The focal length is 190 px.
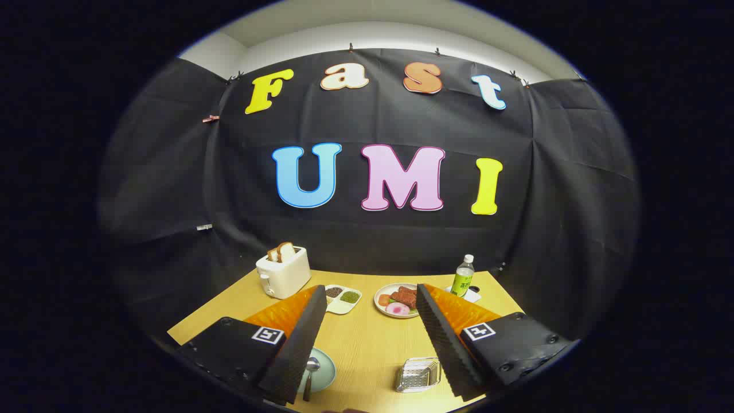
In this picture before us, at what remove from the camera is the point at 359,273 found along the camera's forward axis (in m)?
0.897

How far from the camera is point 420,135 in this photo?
76.2 centimetres

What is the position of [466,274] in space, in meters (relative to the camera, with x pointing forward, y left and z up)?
(0.532, -0.311, -0.227)

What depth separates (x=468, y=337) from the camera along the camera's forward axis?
0.196 ft

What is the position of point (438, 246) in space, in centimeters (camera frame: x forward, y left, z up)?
(85.7, -32.3, -18.2)

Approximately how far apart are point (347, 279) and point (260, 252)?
531 mm

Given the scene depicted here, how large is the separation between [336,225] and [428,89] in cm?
90.7

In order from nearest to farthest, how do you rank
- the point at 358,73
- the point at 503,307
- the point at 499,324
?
the point at 499,324, the point at 503,307, the point at 358,73

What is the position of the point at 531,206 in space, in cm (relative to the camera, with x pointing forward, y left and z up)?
(77.8, -90.5, 4.8)

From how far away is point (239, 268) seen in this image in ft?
3.063

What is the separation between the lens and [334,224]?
852mm

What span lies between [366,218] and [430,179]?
1.154 ft

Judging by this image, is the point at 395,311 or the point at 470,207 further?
the point at 470,207

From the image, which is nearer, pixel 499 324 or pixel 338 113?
pixel 499 324

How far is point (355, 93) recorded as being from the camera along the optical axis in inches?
28.58

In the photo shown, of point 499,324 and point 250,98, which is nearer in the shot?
point 499,324

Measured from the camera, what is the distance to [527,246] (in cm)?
77.7

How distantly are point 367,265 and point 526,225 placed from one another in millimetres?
936

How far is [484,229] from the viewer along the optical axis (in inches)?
32.98

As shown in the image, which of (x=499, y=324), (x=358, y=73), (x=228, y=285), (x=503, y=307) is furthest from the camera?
(x=228, y=285)

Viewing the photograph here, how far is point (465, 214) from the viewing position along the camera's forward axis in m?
0.825

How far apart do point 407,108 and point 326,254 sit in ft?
2.950

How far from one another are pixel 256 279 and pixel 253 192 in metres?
0.503
